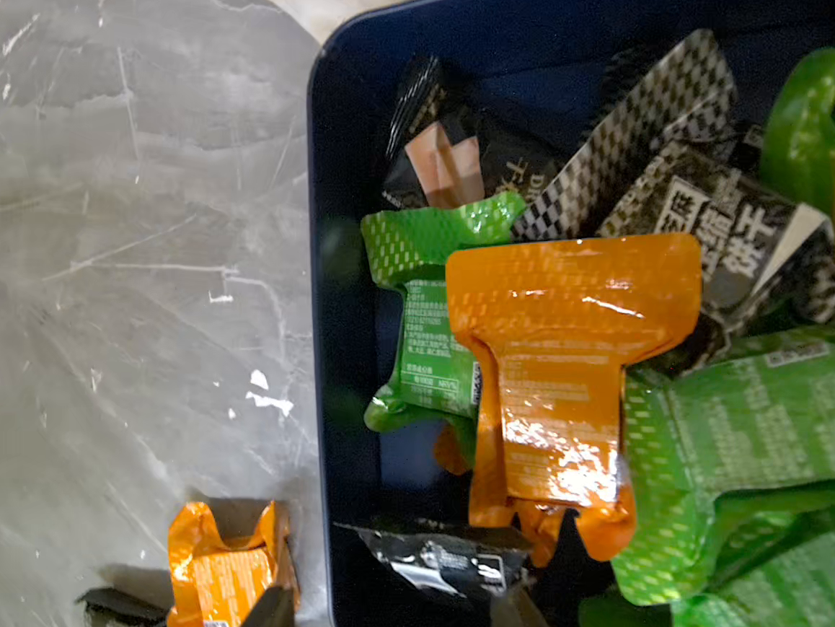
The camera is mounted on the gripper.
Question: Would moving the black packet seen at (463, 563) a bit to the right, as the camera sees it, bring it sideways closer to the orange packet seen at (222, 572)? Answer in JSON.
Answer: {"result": "no"}

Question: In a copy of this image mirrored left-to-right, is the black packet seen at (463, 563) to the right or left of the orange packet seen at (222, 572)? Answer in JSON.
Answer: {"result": "left"}

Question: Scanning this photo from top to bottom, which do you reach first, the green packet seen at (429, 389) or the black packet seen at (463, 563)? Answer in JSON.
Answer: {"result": "the green packet"}

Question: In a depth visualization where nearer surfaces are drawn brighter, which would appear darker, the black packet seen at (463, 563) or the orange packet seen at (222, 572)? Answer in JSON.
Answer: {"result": "the orange packet"}

